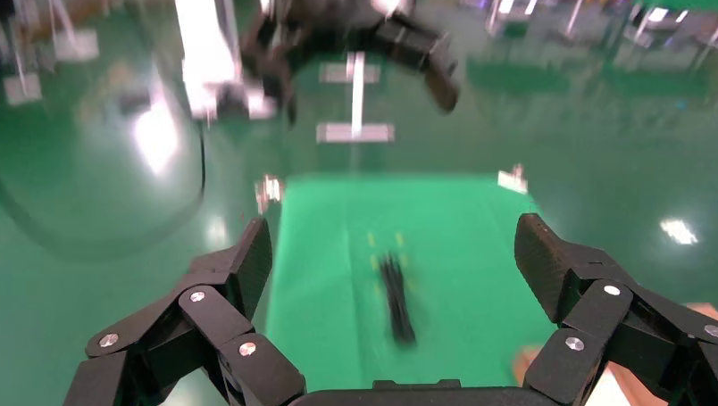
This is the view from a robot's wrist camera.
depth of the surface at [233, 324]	90 mm
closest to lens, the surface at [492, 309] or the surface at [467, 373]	The surface at [467, 373]
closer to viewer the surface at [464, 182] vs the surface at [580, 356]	The surface at [580, 356]
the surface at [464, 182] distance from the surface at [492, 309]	331 mm
